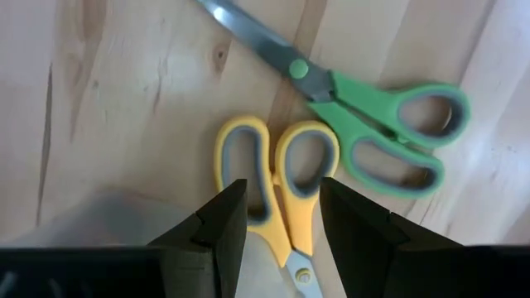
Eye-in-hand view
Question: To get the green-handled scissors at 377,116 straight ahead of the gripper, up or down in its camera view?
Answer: up

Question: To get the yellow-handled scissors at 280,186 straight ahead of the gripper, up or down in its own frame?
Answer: down

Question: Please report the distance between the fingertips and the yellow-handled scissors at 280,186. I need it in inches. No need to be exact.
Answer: about 2in

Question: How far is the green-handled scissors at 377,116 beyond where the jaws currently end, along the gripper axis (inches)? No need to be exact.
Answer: about 2in

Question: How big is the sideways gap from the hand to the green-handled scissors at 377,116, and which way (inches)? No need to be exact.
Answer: right 2in

